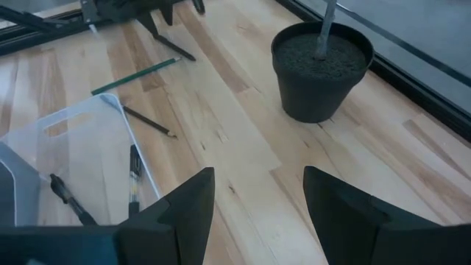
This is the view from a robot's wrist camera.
How far apart are the jaw tips and the green pencil? I need it in millimetres. Number only.
411
